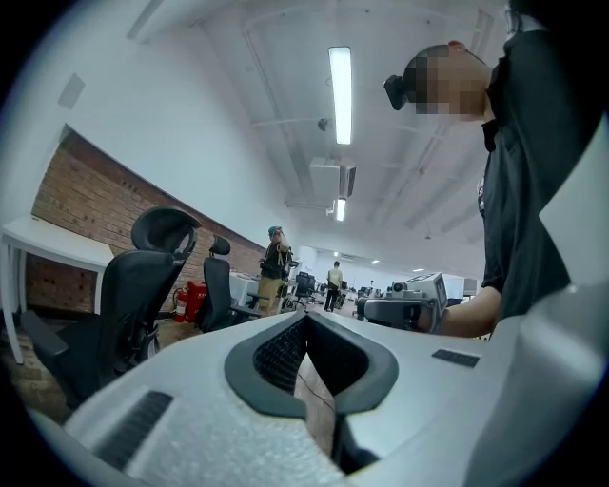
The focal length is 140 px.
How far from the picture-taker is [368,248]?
4.609 m

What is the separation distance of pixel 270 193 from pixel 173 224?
9.235 feet

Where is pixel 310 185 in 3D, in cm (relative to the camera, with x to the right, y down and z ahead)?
(14.8, -139.4, 341.8)

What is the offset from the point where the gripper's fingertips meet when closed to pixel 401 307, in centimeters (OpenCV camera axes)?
(11.8, 3.3, 4.8)

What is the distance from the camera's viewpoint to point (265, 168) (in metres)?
2.631

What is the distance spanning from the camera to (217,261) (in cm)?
124.0

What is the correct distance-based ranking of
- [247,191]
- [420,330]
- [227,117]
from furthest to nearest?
[247,191] > [227,117] > [420,330]

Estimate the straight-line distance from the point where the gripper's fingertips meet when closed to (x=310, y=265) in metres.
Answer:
5.234

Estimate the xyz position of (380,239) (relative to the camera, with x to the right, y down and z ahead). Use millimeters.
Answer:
(2567, -100, 4569)

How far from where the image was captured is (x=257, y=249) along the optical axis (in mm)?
3152

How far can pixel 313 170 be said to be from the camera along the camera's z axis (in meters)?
2.308

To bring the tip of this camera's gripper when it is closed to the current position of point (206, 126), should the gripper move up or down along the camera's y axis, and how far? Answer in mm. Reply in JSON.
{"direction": "up", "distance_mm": 1447}

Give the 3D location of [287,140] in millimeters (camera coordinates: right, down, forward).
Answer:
(-300, -1822, 2246)

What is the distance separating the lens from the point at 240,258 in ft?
8.641

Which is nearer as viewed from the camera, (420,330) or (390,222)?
(420,330)

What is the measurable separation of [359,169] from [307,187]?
131.2 cm

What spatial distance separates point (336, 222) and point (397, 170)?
2665 mm

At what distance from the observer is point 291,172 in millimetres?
3006

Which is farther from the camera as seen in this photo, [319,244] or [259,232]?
[319,244]

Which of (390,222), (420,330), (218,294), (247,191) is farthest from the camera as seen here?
(390,222)

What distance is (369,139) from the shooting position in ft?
6.661

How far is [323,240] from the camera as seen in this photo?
16.262 ft

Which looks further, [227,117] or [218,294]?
[227,117]

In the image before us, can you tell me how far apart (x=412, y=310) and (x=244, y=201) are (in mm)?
2572

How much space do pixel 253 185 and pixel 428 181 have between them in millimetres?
3697

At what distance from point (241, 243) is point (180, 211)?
2.343 m

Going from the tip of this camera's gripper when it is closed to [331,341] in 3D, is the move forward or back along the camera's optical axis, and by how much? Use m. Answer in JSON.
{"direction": "back", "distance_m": 0.027}
